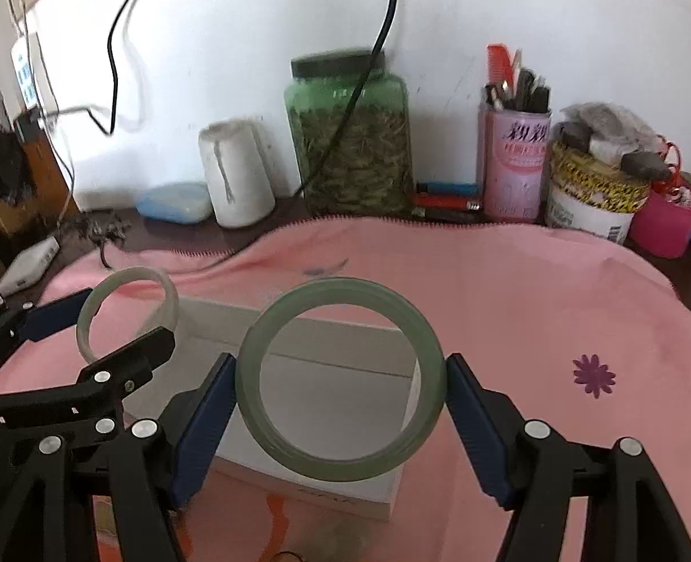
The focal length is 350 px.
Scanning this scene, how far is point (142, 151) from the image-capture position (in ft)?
1.425

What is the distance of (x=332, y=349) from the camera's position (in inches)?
8.45

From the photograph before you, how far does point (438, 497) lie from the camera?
0.500 ft

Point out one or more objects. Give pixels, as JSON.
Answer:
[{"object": "darker green jade bangle", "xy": [257, 349]}, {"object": "white box", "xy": [319, 485]}]

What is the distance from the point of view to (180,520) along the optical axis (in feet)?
0.497

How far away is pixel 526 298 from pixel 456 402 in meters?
0.182

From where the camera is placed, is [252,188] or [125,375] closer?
[125,375]

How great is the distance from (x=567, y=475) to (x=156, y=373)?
26.5 cm

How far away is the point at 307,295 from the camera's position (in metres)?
0.119

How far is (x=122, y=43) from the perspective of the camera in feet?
1.034

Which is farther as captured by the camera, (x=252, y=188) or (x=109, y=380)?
(x=252, y=188)

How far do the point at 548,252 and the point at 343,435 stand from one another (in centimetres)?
22.6

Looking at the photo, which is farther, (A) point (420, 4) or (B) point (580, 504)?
(A) point (420, 4)

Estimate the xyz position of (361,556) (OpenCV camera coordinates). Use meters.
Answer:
(0.009, 0.137, 0.134)

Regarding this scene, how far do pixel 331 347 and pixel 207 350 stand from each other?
0.337ft

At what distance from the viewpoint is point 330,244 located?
12.26 inches

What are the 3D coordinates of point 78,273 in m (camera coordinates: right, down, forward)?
(-0.310, -0.006, 0.322)

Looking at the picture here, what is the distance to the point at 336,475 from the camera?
0.317 ft
